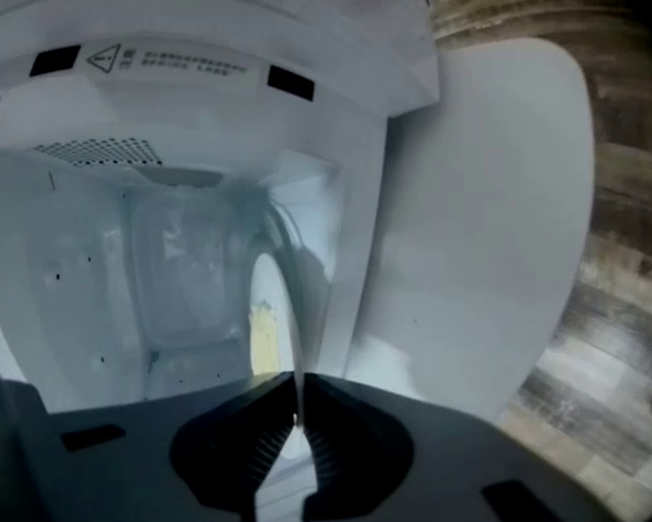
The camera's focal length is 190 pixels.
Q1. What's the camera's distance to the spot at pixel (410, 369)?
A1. 11.7 centimeters

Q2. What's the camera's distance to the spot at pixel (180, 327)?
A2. 27.0 centimeters

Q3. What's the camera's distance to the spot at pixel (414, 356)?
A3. 11.5 centimeters

